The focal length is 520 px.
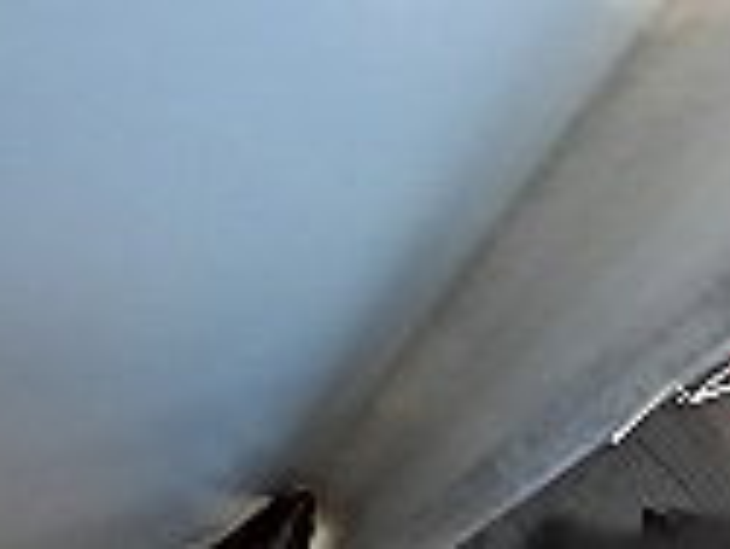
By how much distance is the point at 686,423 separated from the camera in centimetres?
177.2

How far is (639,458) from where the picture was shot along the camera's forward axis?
61.98 inches

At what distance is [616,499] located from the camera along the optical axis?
143.2 cm

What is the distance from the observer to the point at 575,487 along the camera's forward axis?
141.1 centimetres
